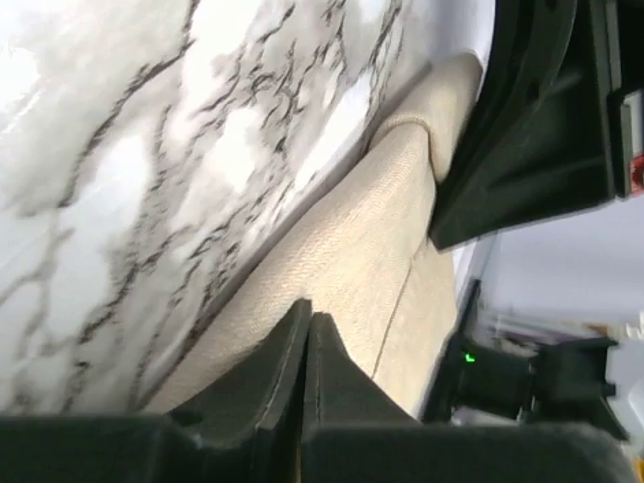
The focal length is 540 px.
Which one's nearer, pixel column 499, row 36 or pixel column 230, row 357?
pixel column 230, row 357
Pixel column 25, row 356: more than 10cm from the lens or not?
no
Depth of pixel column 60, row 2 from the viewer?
7.0cm
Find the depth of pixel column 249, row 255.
12.6cm
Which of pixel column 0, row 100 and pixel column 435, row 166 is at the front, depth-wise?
pixel column 0, row 100
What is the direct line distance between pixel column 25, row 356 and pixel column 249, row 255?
5.9cm
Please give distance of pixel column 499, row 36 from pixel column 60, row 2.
20.6cm
